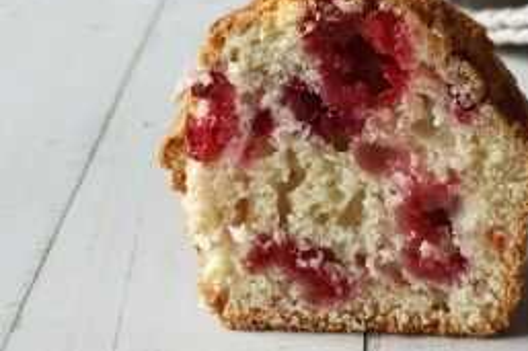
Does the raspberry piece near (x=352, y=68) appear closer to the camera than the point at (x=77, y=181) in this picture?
yes
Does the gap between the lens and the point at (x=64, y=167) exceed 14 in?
yes
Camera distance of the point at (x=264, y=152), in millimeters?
527 mm
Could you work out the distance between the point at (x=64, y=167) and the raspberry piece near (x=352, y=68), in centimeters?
12.6 cm
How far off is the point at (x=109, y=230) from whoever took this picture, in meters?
0.581 m
